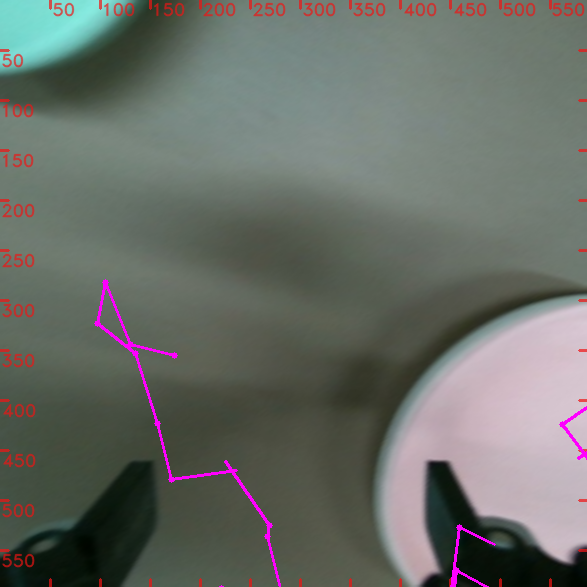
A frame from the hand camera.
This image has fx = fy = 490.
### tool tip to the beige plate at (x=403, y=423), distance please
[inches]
3.1 inches

